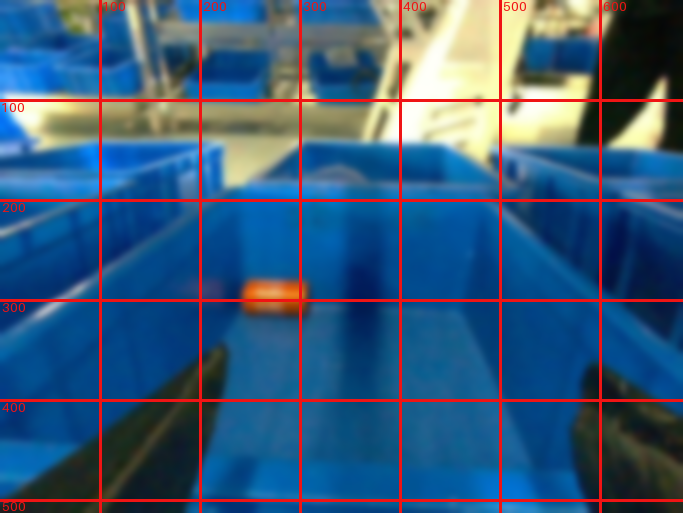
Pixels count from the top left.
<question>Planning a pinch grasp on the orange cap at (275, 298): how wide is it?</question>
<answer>4.3 cm</answer>
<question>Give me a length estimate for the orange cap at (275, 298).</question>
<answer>8.2 cm</answer>
